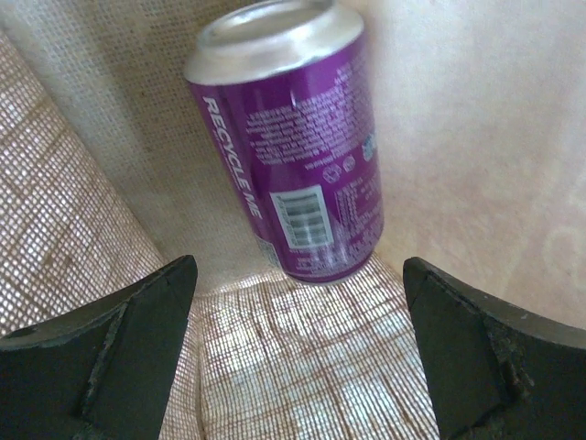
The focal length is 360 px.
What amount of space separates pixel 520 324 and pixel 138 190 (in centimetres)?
16.5

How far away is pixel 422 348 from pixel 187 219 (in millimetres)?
133

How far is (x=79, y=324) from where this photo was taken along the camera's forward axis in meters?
0.080

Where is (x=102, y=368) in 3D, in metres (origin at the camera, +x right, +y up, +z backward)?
(-0.044, -0.033, -0.080)

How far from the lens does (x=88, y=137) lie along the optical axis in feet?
0.507

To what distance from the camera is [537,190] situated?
273mm

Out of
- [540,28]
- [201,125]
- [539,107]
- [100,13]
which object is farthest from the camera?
[539,107]

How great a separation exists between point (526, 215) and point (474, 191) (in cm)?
7.4

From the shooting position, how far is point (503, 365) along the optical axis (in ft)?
0.251

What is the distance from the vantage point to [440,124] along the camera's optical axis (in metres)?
0.208

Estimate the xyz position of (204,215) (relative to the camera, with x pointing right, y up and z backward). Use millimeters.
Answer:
(-51, 3, -196)

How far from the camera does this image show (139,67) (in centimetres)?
14.5

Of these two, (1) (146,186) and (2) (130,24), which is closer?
(2) (130,24)

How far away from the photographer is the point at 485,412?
0.274 feet

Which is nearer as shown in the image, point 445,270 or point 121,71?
point 121,71

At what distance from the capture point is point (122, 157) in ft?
0.538

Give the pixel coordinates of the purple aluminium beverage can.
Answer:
(293, 147)

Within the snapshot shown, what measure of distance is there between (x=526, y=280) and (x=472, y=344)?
0.319 meters
